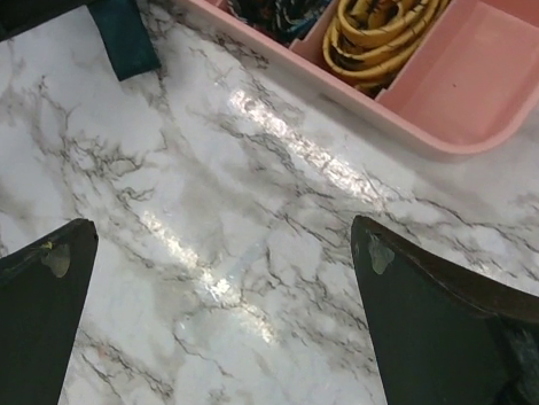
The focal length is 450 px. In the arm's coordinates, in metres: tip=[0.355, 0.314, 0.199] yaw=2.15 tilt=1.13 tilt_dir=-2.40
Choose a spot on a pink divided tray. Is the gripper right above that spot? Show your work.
Pink divided tray: at (528, 7)
Where the gripper would land: (317, 250)
Error right in the image ≈ 0.144 m
Error up in the image ≈ 0.143 m
Image right, in the arm's axes = (cos(yaw), sin(yaw)) = (cos(2.15), sin(2.15)) = (-0.547, 0.837)
Image up, in the arm's axes = (-sin(yaw), cos(yaw)) = (-0.837, -0.547)
Move = error right * image right + error up * image up = 0.144 * (-0.547, 0.837) + 0.143 * (-0.837, -0.547) = (-0.198, 0.042) m
Goal = tip + move = (0.355, 0.314) + (-0.198, 0.042) = (0.157, 0.356) m
Length of the move = sqrt((-0.198)^2 + 0.042^2) = 0.202 m
Lined up (within 0.02 m)? 0.202 >= 0.02, so no
